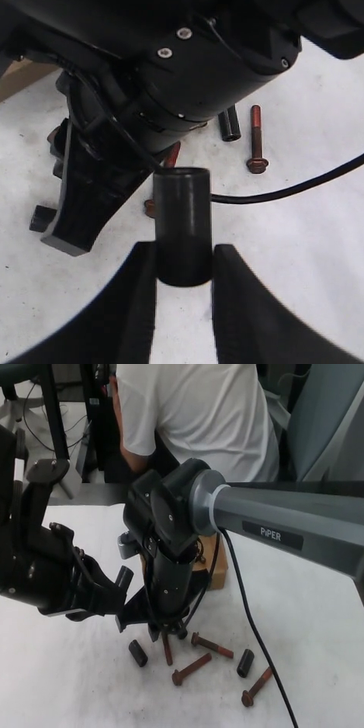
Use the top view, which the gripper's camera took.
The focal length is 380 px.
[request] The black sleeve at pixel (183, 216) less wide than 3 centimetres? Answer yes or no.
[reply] Yes
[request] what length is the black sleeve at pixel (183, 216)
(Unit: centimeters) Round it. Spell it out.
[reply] Four centimetres
